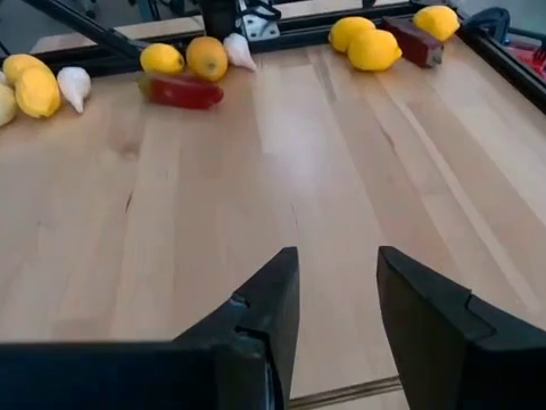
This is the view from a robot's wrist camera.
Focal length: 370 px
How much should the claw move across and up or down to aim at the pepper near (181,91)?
Left: 162 mm, up: 23 mm.
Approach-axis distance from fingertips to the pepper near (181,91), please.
About 402 mm.
